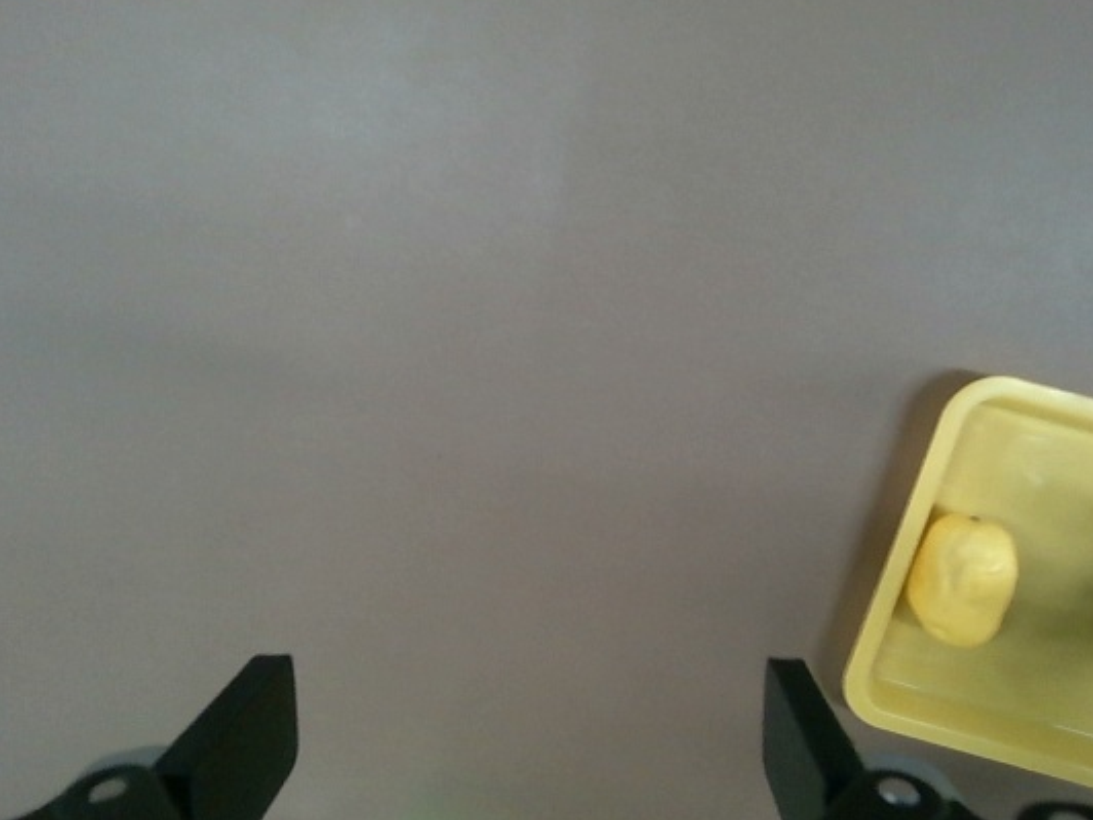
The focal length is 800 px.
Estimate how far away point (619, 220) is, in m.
0.526
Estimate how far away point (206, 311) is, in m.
0.570
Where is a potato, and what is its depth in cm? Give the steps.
Location: (964, 580)
Edge pixels: (942, 640), (982, 521)
Size in pixels = √((982 − 942)² + (640 − 521)²) = 126 px
Actual size ≈ 8.4 cm
Distance from the camera = focal length × actual size / size in pixels = 800 × 8.4 / 126 = 53.3 cm
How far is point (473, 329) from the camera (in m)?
0.551
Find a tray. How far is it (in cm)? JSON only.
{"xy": [886, 679], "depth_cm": 56.5}
